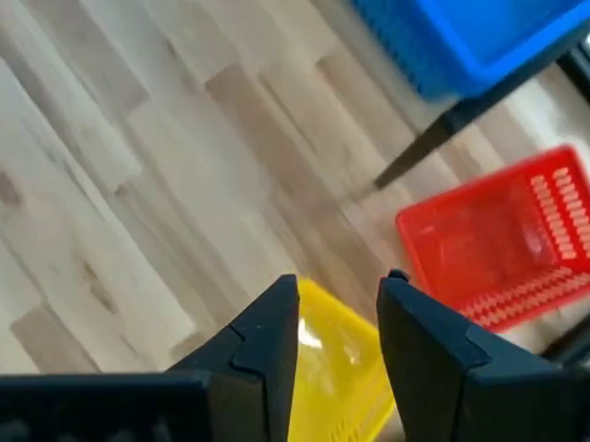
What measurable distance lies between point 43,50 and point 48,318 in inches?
9.55

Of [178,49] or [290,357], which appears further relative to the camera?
[178,49]

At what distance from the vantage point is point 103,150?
362mm

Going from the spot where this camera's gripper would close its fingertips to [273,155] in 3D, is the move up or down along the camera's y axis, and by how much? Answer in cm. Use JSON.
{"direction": "up", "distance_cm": 7.9}

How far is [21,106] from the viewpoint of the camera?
14.31 inches

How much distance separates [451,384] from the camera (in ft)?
0.210

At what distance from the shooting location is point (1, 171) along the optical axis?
1.178ft

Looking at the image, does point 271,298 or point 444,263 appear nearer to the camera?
point 271,298

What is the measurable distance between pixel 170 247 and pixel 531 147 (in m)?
0.344

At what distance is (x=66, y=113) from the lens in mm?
364

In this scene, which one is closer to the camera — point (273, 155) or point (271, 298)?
point (271, 298)

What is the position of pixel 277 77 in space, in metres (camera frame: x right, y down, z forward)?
(-0.016, -0.132, 0.369)

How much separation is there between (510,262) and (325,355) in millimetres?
188

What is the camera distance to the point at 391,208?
0.363m

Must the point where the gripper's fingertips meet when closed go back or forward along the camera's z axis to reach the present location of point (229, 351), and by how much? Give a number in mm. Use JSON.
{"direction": "back", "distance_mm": 45}

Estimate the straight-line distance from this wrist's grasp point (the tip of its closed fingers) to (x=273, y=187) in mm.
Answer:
260

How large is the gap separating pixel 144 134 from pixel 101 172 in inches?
2.02

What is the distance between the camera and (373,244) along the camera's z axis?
360 millimetres

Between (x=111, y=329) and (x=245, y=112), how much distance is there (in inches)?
8.95

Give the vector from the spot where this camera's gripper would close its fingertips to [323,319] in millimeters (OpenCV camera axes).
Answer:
(13, 66, 234)

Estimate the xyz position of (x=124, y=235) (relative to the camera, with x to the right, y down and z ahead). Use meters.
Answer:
(-0.151, 0.013, 0.357)

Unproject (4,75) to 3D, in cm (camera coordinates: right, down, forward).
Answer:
(-26.5, -13.3, 36.5)

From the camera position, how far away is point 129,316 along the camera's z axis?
1.157ft

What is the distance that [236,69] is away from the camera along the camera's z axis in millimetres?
369

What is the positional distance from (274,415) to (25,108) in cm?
40.5
